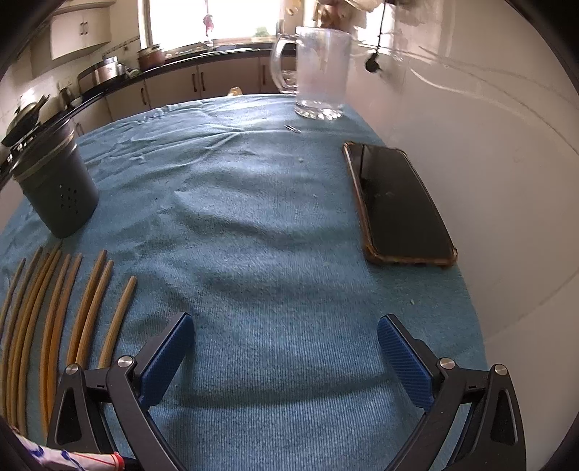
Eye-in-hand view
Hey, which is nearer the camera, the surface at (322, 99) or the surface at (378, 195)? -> the surface at (378, 195)
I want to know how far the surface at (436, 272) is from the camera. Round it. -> about 0.14 metres
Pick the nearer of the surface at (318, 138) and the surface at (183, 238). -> the surface at (183, 238)
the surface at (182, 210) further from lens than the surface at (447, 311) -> yes
